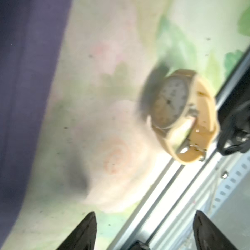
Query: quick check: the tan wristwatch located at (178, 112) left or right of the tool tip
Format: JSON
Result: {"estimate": "right"}
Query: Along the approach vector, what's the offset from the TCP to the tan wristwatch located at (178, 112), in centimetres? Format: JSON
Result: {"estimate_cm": 1.3}
